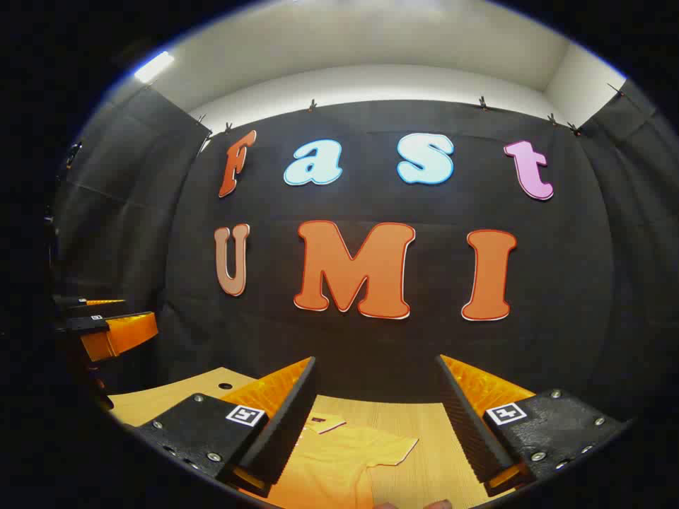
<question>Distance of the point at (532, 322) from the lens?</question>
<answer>47.8 centimeters</answer>
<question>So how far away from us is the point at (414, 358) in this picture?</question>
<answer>57.9 centimeters</answer>
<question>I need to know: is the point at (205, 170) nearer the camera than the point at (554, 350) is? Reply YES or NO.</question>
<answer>NO</answer>
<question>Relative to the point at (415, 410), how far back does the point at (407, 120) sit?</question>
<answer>17.6 centimeters</answer>
